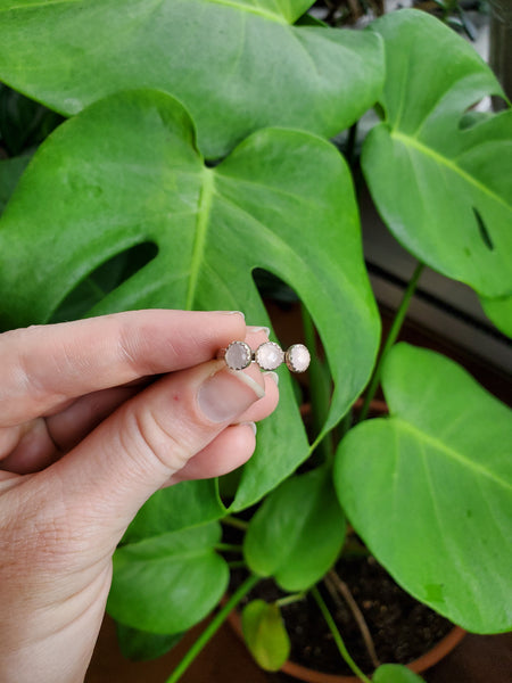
Measure the surface at [201, 293] to the ring at [265, 356], straight line.
~42 mm
Relative to the ring at [265, 356], how far back does the surface at [299, 273] sit?
~38 mm
closest to cam between the surface at [382, 426] and the surface at [201, 293]?
the surface at [201, 293]
How far is the surface at [469, 81] from where the picture was taken?
~279 mm
